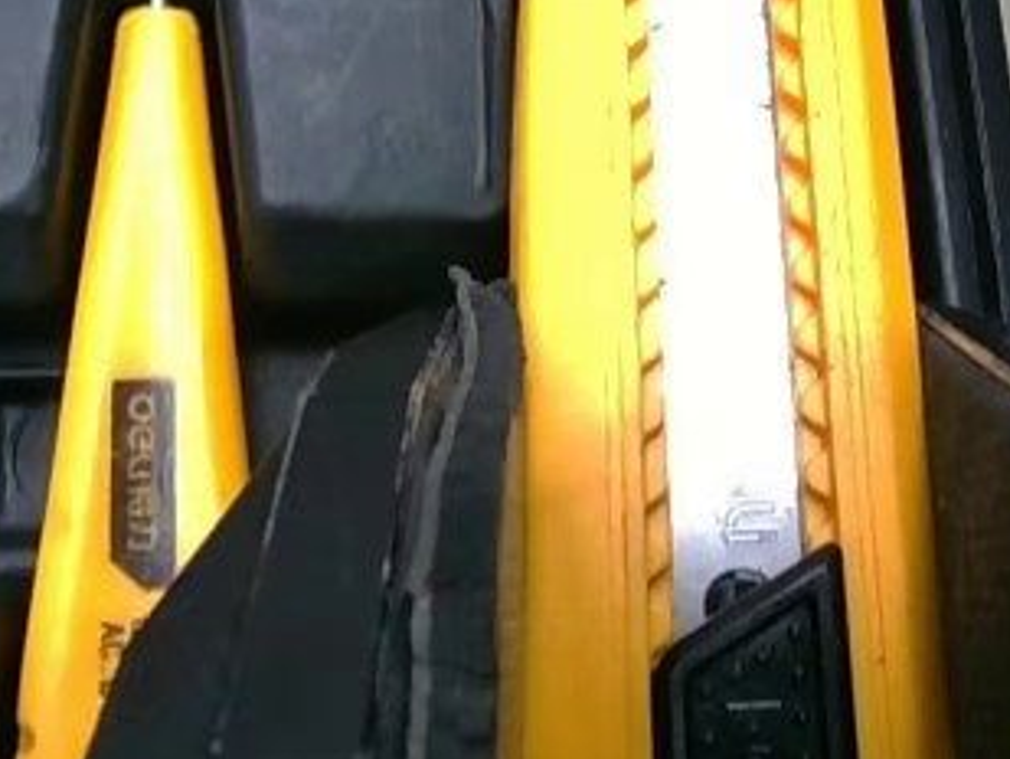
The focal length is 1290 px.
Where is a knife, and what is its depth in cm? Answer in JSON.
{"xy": [701, 171], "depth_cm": 10.0}
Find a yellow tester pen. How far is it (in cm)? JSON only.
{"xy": [125, 469], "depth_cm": 9.8}
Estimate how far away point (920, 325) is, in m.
0.10
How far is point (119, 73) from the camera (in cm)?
10.7
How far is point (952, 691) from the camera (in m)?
0.09
